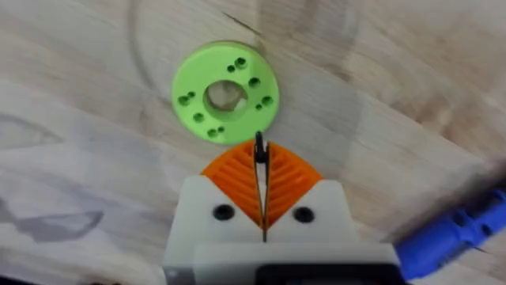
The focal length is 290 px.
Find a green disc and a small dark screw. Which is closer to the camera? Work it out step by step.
Green disc: pixel (225, 60), depth: about 21.9 cm
Small dark screw: pixel (224, 212), depth: about 14.4 cm
Compare the depths: 14.4 < 21.9
Answer: small dark screw
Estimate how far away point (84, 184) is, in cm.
31.3
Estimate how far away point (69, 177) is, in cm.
30.7
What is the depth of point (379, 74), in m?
0.251
